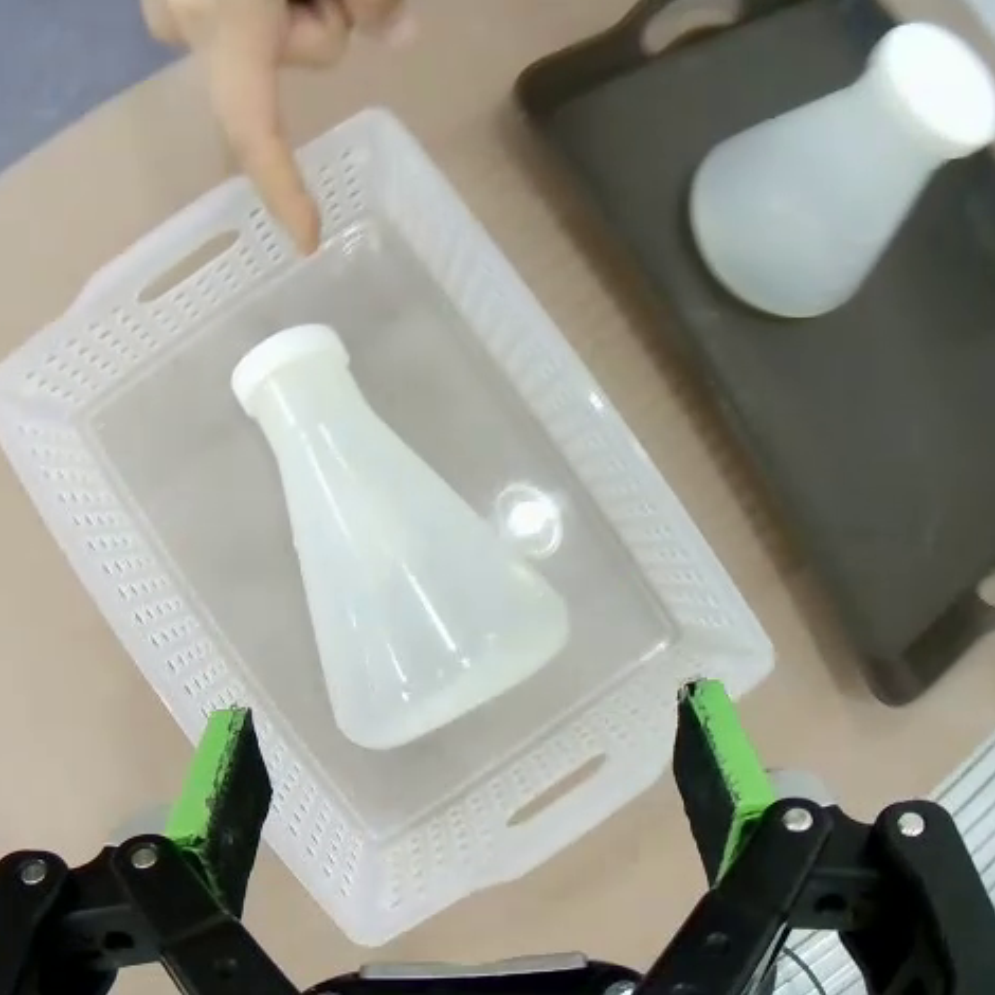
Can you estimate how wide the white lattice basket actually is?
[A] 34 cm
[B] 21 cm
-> B
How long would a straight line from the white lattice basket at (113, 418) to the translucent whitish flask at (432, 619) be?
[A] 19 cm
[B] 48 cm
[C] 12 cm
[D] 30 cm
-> A
